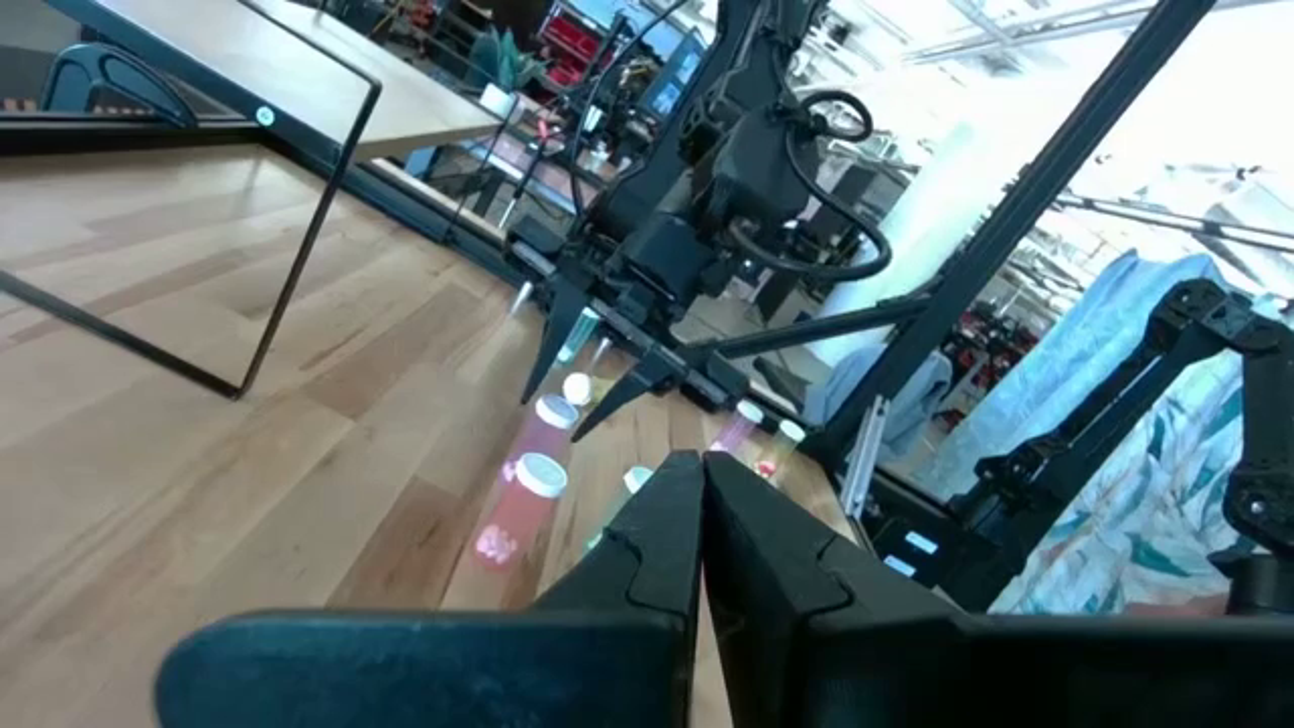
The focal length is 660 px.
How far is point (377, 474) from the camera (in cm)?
35.6
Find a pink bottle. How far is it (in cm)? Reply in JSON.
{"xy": [532, 484], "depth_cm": 32.5}
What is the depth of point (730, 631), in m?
0.084
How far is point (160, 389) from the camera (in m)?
0.319
